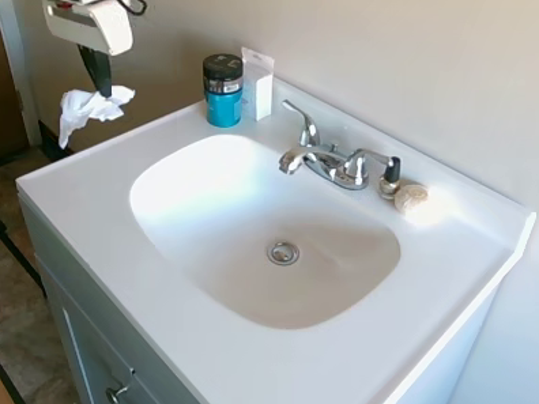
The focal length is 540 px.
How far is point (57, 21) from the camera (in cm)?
85.0
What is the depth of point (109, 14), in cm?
75.0
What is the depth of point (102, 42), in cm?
77.2
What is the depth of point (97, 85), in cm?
87.1
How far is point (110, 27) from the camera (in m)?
0.753
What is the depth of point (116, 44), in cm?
76.4
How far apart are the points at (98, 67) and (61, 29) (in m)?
0.086
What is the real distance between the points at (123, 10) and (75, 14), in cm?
8.8
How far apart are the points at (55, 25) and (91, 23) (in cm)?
12.6
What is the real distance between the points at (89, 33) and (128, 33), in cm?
6.4
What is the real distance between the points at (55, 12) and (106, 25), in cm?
15.5
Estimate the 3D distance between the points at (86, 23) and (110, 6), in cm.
6.0
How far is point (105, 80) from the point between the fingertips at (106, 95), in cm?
3.3
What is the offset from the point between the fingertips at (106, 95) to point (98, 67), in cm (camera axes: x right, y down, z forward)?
0.0, -4.1, -4.6
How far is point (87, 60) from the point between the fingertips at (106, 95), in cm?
6.8
